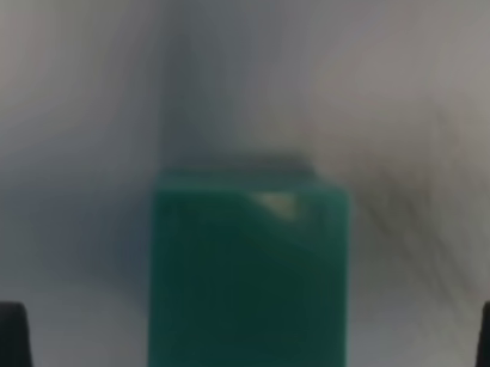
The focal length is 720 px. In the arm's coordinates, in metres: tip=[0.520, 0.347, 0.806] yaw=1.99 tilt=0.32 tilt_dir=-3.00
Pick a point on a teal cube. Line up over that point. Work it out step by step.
Teal cube: pixel (247, 277)
Where the gripper would land: (248, 293)
Error right in the picture ~ 0.000 m
Error up in the picture ~ 0.003 m
Picture right, in the arm's axes = (cos(yaw), sin(yaw)) = (cos(1.99), sin(1.99)) = (-0.407, 0.913)
Picture up, in the arm's axes = (-sin(yaw), cos(yaw)) = (-0.913, -0.407)
Move = error right * picture right + error up * picture up = 0.000 * (-0.407, 0.913) + 0.003 * (-0.913, -0.407) = (-0.003, -0.001) m
New position = tip + move = (0.520, 0.347) + (-0.003, -0.001) = (0.517, 0.346) m
Length of the move = sqrt((-0.003)**2 + (-0.001)**2) = 0.003 m
Lined up before the move (within 0.02 m)? 0.003 < 0.02, so yes
